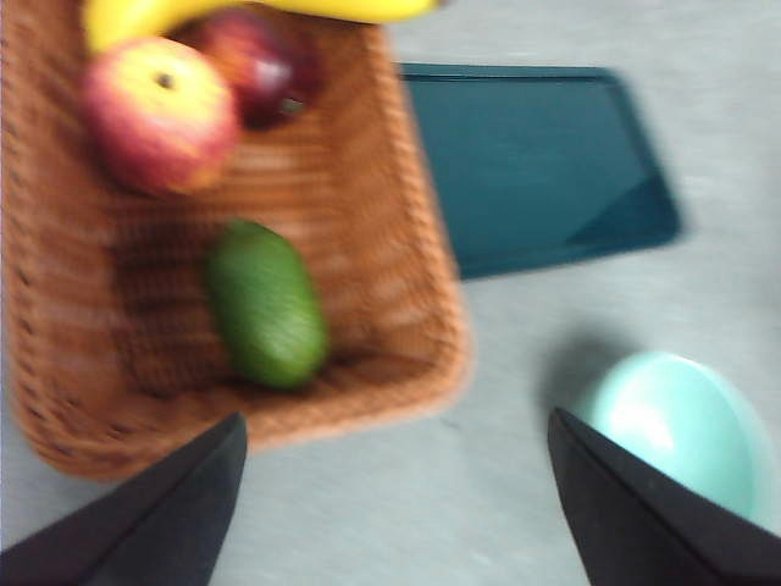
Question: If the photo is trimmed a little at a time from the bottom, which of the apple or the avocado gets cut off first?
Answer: the avocado

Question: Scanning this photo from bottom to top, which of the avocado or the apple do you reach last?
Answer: the apple

